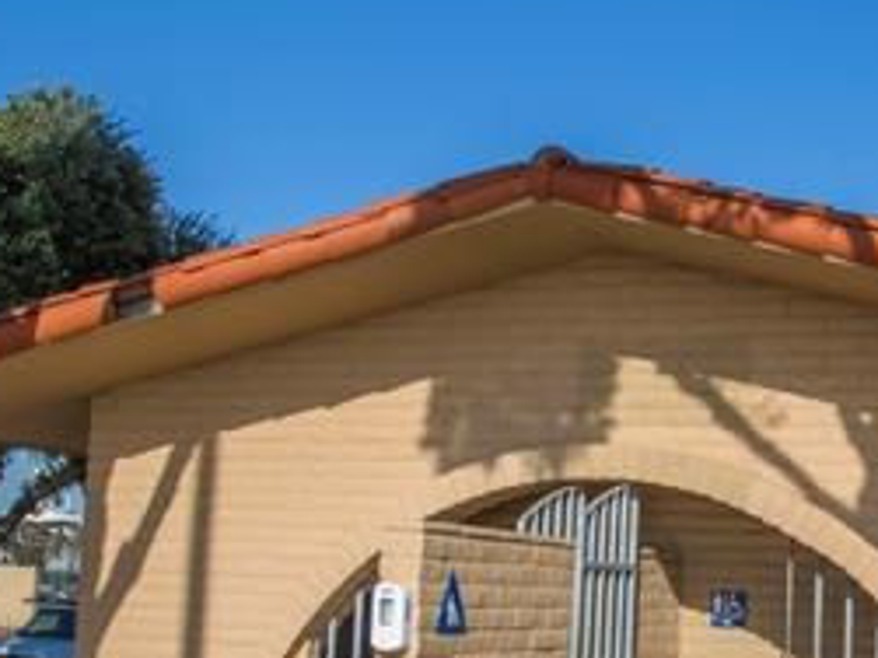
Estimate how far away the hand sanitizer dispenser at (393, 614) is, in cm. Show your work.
Endpoints: (392, 581), (390, 656)
Real size ≈ 32.4 cm
Apparent size = √((392 − 390)² + (656 − 581)²) = 75 px
Focal length ≈ 1820 px
Depth = focal length × real size ÷ apparent size = 1820 × 32.4 ÷ 75 = 786.2 cm
